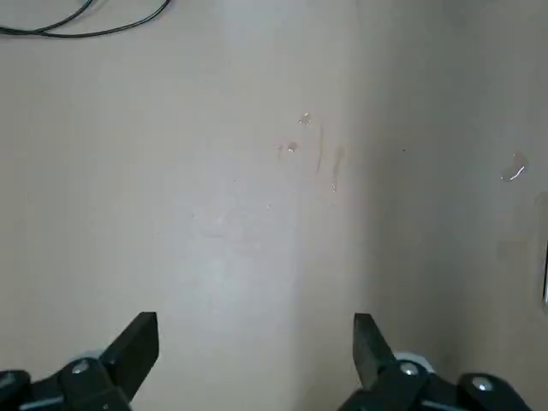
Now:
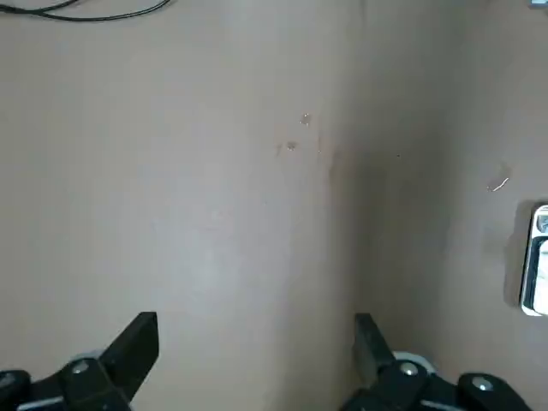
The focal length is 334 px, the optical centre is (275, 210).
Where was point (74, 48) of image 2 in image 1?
[76, 63]
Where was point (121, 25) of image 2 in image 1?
[118, 37]
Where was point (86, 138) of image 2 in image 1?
[91, 151]
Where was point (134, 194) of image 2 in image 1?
[139, 204]
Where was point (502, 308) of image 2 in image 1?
[525, 306]
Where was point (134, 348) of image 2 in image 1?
on the gripper
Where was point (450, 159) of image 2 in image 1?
[460, 151]
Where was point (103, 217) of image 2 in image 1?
[111, 228]
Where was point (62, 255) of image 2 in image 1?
[74, 267]
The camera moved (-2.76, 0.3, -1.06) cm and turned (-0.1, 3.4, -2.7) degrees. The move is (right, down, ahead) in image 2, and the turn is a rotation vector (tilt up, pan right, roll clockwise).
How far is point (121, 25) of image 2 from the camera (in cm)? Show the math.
Match in image 1: (118, 37)
Lens distortion: small
Without the rotation = (118, 37) rotated by (0.1, -3.4, 2.7) degrees = (102, 23)
Disparity in x = 102 - 121 = -19 px
Pixels from centre = 102 - 275 = -173 px
Depth = (focal length * move right - pixels from centre * move ahead) / disparity = (334 * (-2.76) - (-173) * (-1.06)) / (-19) = (-921.84 - 183.38) / (-19) = -1105.22 / (-19) = 58.2 cm
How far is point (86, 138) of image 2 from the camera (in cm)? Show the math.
Match in image 1: (91, 151)
Lens distortion: small
Without the rotation = (91, 151) rotated by (0.1, -3.4, 2.7) degrees = (67, 139)
Disparity in x = 67 - 86 = -19 px
Pixels from centre = 67 - 275 = -208 px
Depth = (focal length * move right - pixels from centre * move ahead) / disparity = (334 * (-2.76) - (-208) * (-1.06)) / (-19) = (-921.84 - 220.48) / (-19) = -1142.32 / (-19) = 60.1 cm
